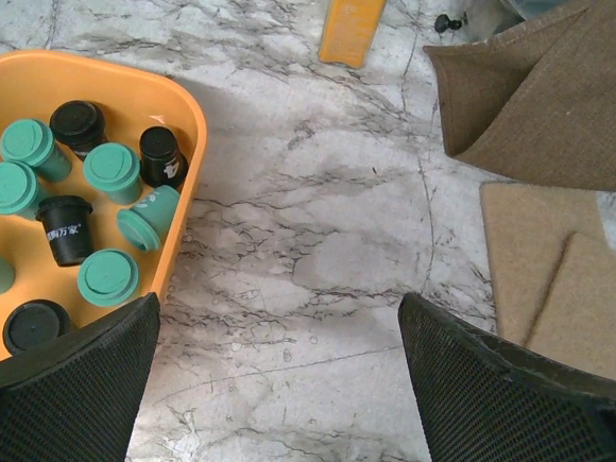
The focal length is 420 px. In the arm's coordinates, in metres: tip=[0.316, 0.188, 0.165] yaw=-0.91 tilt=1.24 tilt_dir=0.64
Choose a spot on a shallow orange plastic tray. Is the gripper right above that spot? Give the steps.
Shallow orange plastic tray: at (15, 85)
Where the gripper would land: (262, 361)
Offset right in the image ≈ -0.176 m
Offset up in the image ≈ 0.176 m
Image right, in the arm's axes = (cos(yaw), sin(yaw)) = (cos(-0.91), sin(-0.91)) = (0.614, -0.790)
Image up, in the arm's axes = (-sin(yaw), cos(yaw)) = (0.790, 0.614)
Move = offset right × image right + offset up × image up = -0.176 × (0.614, -0.790) + 0.176 × (0.790, 0.614) = (0.031, 0.247) m
Goal = tip + move = (0.316, 0.188) + (0.031, 0.247) = (0.347, 0.435) m
Distance to move = √(0.031² + 0.247²) = 0.249 m
Lined up (within 0.02 m)? 0.249 ≥ 0.02, so no
